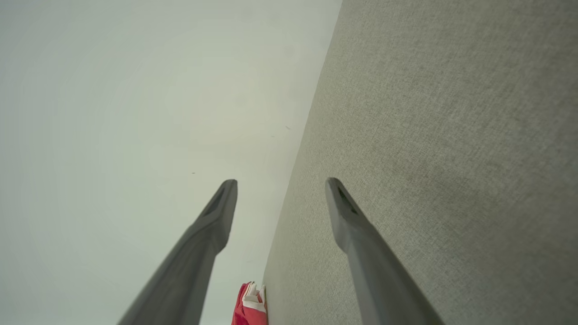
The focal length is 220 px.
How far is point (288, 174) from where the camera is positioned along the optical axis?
0.702 metres

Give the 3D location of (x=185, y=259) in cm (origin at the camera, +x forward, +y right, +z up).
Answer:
(7.2, -3.4, -2.6)

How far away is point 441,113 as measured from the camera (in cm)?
14.4

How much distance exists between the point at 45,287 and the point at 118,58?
105.3 centimetres

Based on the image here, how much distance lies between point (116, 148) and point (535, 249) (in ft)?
2.591

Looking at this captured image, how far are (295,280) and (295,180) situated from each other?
17.8 centimetres

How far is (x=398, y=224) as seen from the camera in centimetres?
17.0

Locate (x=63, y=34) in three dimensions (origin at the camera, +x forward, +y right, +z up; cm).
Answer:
(45.1, -49.0, 31.4)

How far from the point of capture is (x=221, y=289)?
1.011 meters

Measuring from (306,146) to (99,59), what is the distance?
0.518 metres

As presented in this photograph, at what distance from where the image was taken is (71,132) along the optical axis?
0.567 meters

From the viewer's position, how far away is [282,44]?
0.508m

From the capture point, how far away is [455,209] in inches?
5.16

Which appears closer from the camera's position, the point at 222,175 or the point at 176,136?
the point at 176,136

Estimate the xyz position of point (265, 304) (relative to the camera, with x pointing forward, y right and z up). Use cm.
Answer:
(55.5, -5.9, -31.5)

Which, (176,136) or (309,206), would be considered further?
(176,136)

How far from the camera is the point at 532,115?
0.100m

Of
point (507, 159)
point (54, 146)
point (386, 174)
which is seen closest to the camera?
point (507, 159)

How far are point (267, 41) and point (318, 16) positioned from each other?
0.124m

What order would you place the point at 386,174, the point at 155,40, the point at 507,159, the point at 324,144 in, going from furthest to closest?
the point at 155,40, the point at 324,144, the point at 386,174, the point at 507,159

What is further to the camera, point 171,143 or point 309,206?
point 171,143

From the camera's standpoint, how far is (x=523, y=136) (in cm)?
10.3

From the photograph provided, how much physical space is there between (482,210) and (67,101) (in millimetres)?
799
